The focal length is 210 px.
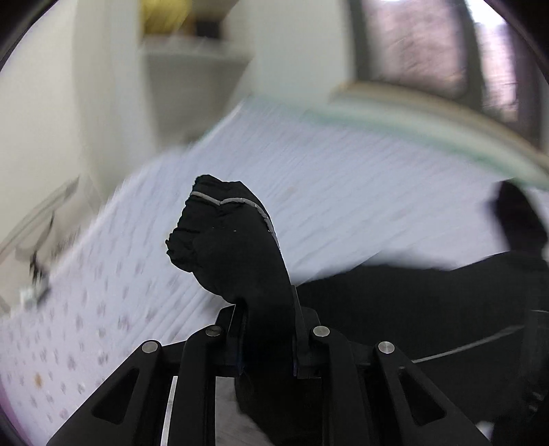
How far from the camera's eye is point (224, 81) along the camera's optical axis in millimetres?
746

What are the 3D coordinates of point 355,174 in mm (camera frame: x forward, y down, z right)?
(449, -139, 200)

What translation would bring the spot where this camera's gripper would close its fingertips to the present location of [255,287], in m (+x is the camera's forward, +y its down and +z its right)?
(-0.034, -0.010, -0.007)

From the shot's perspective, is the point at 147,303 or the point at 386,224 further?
the point at 386,224

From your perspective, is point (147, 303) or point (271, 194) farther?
point (271, 194)

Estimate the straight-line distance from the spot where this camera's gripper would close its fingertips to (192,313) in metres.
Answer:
0.133

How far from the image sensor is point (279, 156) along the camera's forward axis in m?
0.533

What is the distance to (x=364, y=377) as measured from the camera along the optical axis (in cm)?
6.4

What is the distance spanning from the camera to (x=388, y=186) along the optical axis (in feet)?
1.332

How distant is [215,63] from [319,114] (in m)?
0.506

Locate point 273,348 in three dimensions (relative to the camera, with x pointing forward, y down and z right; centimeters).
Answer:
(8.5, 5.1, 0.2)

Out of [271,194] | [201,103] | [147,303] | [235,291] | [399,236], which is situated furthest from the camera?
[201,103]

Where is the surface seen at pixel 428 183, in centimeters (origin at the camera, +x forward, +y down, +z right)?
(41.3, -13.0, 40.5)

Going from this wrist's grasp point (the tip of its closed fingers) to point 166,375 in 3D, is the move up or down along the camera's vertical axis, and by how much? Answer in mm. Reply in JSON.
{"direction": "down", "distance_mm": 21}

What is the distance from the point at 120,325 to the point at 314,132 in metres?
0.689

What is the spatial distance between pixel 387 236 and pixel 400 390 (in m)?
0.293

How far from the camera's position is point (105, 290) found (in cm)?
21.6

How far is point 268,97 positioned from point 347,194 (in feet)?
2.053

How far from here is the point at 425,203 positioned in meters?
0.354

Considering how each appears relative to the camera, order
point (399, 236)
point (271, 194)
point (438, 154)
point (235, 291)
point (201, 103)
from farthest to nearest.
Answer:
point (201, 103), point (438, 154), point (271, 194), point (399, 236), point (235, 291)

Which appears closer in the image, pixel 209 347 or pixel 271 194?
pixel 209 347

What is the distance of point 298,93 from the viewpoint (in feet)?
2.272

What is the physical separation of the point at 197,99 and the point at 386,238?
0.850 meters

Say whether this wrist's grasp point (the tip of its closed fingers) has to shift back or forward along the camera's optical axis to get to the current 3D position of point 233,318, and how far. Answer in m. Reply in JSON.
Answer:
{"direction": "back", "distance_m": 0.038}

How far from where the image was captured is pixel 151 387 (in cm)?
4.7

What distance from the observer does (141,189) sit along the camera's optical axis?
0.378m

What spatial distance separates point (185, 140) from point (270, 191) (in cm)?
53.6
